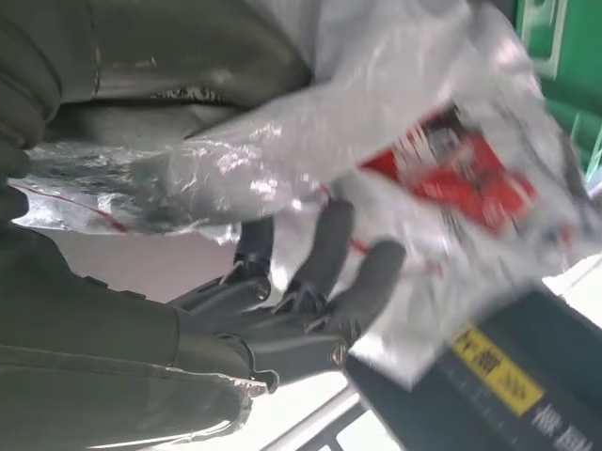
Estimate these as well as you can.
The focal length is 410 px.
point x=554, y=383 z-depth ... 0.249 m
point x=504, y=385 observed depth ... 0.256 m
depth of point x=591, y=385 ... 0.243 m
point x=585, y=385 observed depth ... 0.244 m
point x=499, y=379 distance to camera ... 0.259 m
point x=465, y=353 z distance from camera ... 0.275 m
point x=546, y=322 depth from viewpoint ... 0.275 m
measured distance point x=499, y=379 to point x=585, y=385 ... 0.049 m
